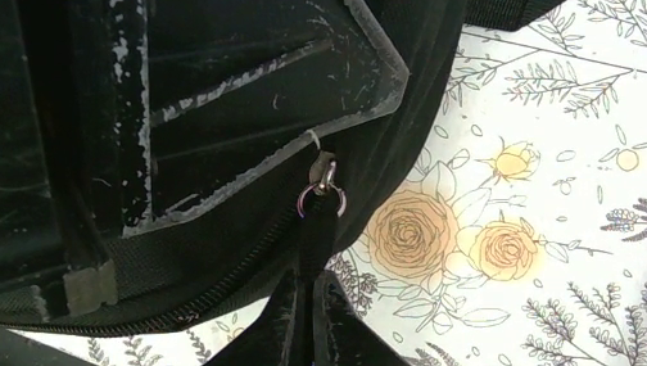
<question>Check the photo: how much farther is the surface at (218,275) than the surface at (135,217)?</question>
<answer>2.7 inches.</answer>
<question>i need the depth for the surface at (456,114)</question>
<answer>Depth: 9.8 inches.</answer>
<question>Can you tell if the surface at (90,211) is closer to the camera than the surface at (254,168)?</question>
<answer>yes</answer>
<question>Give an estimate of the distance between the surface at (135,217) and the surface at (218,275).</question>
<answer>2.8 inches</answer>
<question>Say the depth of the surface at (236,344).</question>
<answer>Estimated at 3.6 inches.</answer>
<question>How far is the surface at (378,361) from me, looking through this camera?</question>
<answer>Roughly 3.3 inches from the viewpoint.</answer>
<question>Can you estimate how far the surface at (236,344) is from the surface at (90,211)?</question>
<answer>About 1.3 inches apart.</answer>
